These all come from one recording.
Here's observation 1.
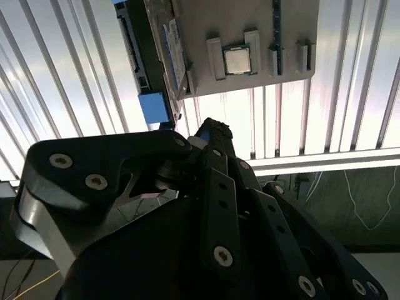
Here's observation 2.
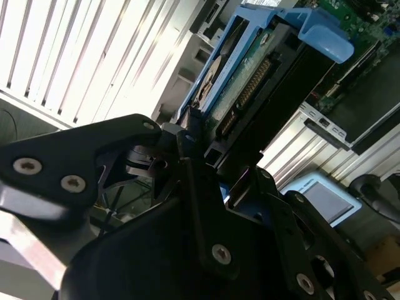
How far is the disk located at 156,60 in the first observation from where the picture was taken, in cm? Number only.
19.1
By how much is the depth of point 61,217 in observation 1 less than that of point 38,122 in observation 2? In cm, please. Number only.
148.6
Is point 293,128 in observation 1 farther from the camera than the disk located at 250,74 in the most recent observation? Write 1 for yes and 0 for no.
1
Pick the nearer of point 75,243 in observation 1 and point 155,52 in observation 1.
point 75,243 in observation 1
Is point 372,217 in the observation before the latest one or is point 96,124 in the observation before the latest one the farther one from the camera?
point 372,217 in the observation before the latest one
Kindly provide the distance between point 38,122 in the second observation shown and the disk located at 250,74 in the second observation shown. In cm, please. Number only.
177.6
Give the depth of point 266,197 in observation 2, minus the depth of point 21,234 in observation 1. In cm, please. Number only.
2.4
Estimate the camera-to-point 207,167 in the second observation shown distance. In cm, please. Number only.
9.8
